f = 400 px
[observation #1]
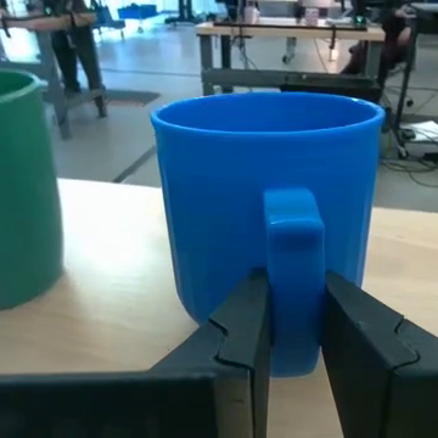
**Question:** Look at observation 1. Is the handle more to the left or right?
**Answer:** right

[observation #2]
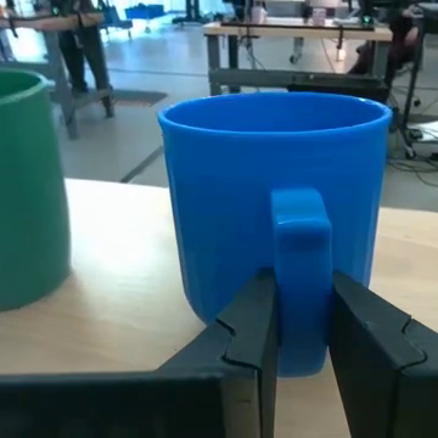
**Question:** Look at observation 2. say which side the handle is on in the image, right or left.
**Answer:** right

